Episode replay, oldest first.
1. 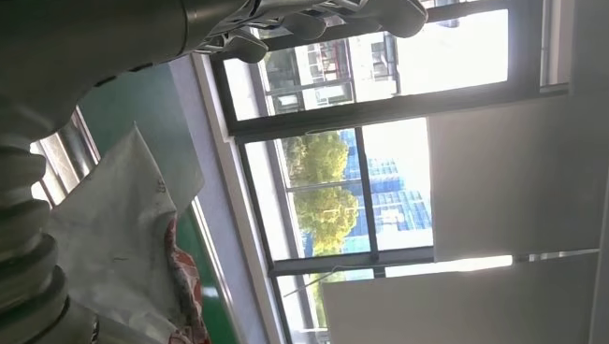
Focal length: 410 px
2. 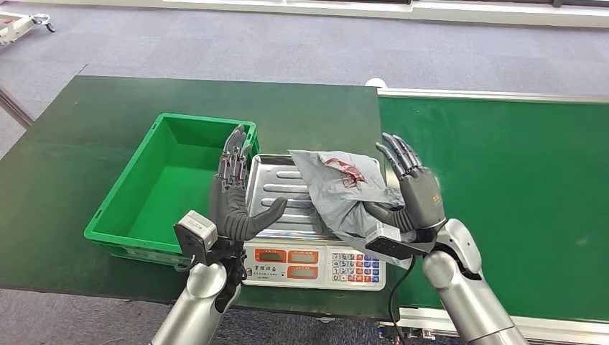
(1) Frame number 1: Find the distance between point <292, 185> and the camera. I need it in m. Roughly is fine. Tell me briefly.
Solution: Around 3.0 metres.
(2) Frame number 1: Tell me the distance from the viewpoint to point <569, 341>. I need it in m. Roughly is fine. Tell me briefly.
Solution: 2.7 metres or so.
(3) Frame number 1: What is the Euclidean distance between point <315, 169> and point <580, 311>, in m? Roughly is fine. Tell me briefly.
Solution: Somewhere around 2.0 metres.
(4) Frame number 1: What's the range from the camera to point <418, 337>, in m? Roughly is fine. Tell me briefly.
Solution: 2.8 metres or so.
